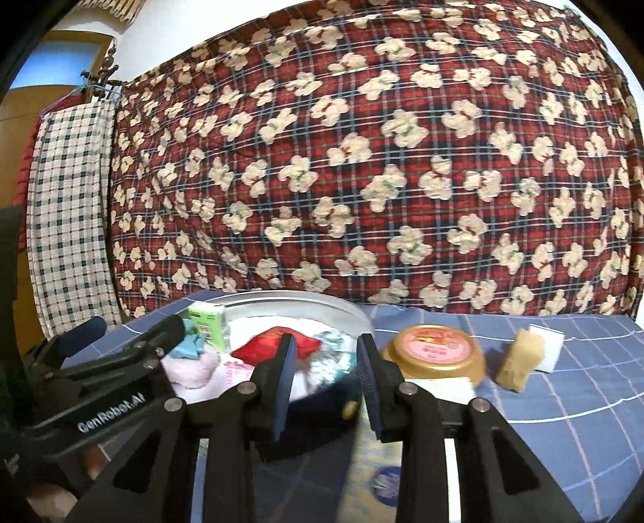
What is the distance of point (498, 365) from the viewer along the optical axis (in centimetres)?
25.5

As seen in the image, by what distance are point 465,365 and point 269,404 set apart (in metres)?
0.201

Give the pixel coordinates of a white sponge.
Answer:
(547, 348)

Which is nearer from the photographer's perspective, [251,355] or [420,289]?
[251,355]

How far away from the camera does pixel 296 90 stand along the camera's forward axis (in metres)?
0.400

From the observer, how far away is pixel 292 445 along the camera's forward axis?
15.6 centimetres

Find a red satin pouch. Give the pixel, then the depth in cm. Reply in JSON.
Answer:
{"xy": [262, 348], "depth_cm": 21.8}

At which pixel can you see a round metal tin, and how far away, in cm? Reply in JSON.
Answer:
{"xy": [354, 317], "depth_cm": 32.1}

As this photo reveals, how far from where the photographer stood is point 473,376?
19.3 centimetres

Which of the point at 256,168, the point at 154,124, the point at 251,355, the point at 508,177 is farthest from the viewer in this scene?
the point at 154,124

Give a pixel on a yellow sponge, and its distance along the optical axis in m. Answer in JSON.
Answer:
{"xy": [519, 357], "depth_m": 0.197}

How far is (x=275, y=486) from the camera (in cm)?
13.5

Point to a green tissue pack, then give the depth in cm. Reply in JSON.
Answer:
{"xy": [209, 324], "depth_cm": 29.6}

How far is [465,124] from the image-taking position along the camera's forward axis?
31.6cm

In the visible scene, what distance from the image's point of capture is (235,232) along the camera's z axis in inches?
19.98

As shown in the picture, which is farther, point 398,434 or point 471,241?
point 471,241

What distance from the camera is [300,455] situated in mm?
165

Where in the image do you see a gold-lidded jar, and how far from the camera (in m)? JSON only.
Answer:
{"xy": [436, 350], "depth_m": 0.229}

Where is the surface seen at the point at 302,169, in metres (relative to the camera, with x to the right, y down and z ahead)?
(-0.041, -0.198, 0.424)

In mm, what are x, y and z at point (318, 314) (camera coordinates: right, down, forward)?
(-10, 58, 382)

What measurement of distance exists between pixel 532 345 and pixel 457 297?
0.237 meters

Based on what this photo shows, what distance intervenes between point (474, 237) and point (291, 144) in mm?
378

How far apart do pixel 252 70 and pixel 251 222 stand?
14.79 inches
